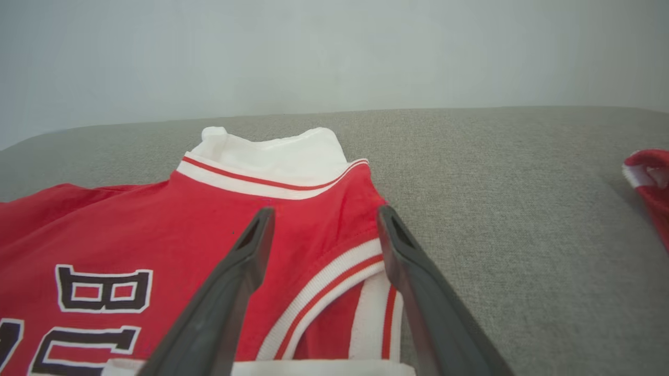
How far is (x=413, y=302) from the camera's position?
7.3cm

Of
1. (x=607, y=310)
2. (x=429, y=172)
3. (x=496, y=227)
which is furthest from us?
(x=429, y=172)

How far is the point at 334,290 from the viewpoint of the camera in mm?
121

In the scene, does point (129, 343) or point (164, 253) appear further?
point (164, 253)

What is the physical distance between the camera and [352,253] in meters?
0.128

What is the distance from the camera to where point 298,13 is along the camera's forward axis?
1.256ft

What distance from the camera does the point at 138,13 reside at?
1.382 ft

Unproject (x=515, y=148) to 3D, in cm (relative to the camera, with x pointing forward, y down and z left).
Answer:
(20.6, -5.0, -14.8)

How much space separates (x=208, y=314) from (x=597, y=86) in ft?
1.837

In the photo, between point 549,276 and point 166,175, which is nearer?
point 549,276

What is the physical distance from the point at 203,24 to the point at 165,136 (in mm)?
263

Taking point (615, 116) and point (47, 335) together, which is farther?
point (615, 116)

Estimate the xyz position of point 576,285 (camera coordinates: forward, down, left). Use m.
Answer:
(0.117, 0.036, -0.115)

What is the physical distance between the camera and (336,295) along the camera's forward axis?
121mm

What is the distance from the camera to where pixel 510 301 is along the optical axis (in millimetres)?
116

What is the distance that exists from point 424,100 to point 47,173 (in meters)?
0.498

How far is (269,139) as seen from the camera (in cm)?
26.0

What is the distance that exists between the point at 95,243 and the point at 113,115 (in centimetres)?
57.9

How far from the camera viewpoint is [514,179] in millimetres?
175

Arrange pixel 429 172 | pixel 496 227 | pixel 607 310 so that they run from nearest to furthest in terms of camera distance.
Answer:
pixel 607 310 < pixel 496 227 < pixel 429 172

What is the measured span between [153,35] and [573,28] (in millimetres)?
657

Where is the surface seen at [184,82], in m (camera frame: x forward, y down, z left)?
(0.489, -0.246, 0.288)

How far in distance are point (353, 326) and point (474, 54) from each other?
431mm
